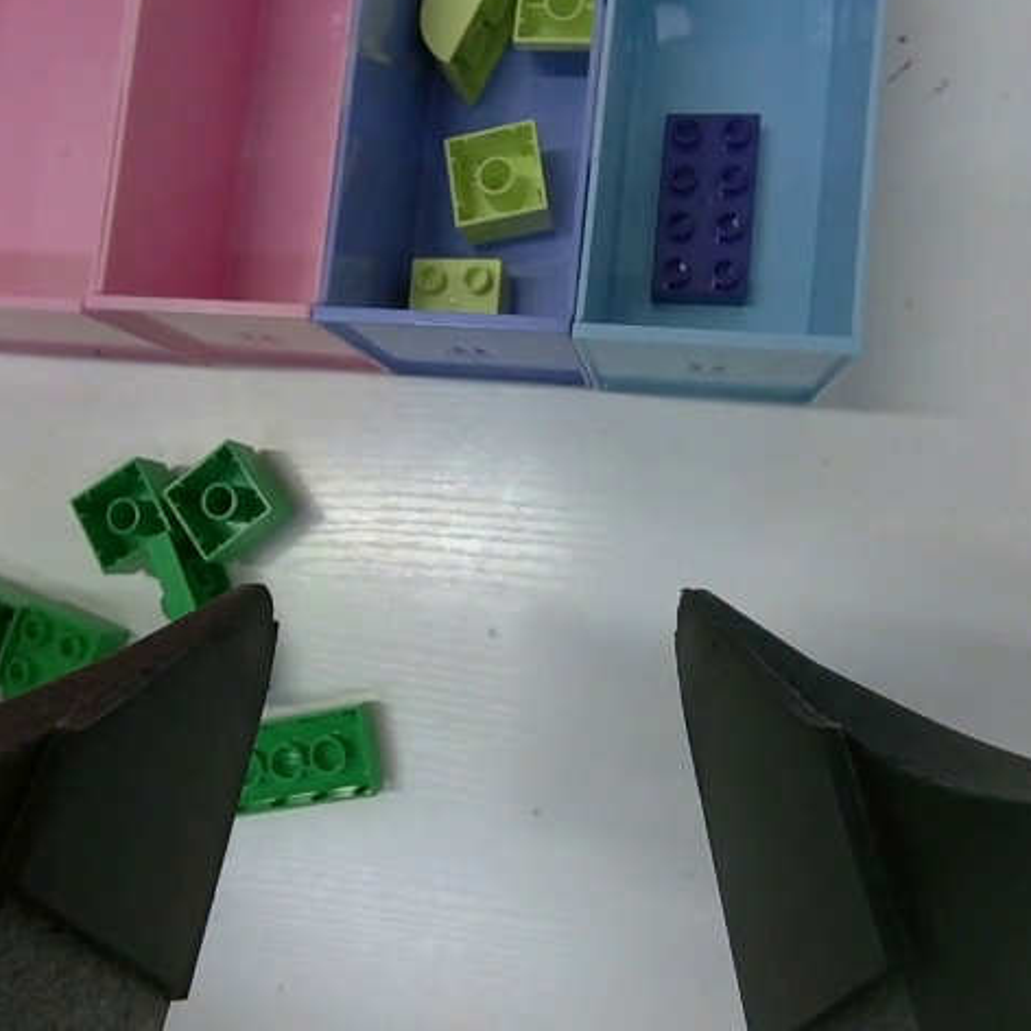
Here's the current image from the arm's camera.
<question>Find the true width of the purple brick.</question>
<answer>approximately 3.2 cm</answer>
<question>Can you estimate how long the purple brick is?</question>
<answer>approximately 6.3 cm</answer>
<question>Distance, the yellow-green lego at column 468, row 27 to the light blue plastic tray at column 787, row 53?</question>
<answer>approximately 11.0 cm</answer>
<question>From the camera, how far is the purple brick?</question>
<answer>approximately 28.5 cm</answer>
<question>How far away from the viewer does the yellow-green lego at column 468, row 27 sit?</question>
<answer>approximately 28.4 cm</answer>
